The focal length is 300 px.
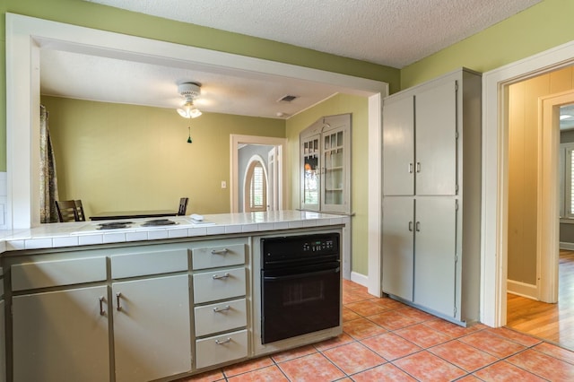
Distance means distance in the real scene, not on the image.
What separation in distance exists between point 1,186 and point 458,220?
3.21 meters

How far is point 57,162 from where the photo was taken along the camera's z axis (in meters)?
4.09

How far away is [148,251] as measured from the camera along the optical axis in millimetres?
1707

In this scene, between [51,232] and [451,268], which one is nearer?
[51,232]

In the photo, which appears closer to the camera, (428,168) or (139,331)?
(139,331)

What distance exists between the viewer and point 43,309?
1.50m

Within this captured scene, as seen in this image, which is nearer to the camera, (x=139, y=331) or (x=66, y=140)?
(x=139, y=331)

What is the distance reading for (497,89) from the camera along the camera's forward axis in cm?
242

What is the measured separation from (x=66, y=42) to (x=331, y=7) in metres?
1.82

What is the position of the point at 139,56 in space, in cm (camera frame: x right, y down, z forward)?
(-108, -98, 221)

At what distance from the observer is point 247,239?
1965 millimetres

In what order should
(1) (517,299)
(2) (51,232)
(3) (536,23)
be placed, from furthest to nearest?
(1) (517,299), (3) (536,23), (2) (51,232)

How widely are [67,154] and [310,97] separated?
3.43 m

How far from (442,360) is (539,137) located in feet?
8.27

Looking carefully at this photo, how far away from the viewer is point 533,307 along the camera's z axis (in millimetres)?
2918

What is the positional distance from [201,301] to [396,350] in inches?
55.6

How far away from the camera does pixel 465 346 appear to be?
2172mm

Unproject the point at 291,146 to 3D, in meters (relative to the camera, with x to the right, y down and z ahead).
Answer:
(0.07, -0.78, 5.33)

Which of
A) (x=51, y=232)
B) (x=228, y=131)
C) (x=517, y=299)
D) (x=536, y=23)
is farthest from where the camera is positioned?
(x=228, y=131)

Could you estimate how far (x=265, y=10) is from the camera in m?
2.20

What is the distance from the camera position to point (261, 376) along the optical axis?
1.86 metres

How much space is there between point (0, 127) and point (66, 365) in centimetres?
147

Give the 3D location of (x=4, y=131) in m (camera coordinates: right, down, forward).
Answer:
(-1.75, -0.37, 1.87)
